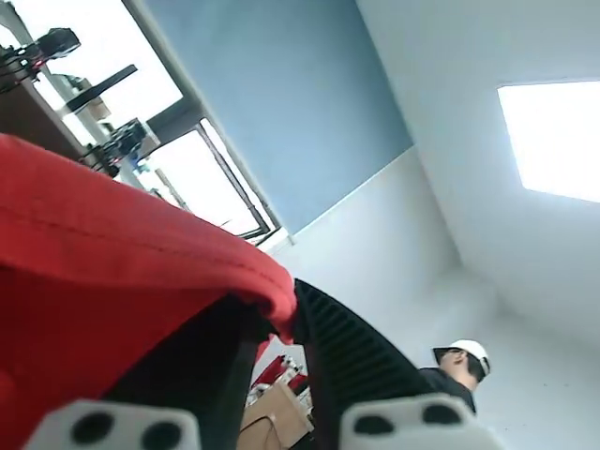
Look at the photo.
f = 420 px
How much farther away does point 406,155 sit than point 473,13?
That's about 1.1 m.

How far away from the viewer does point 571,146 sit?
I'd say 1.4 m.

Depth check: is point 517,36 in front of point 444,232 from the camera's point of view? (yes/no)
yes

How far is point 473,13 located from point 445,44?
Around 0.2 m.

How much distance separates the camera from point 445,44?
It's 1.8 m away.

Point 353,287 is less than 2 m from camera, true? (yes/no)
no

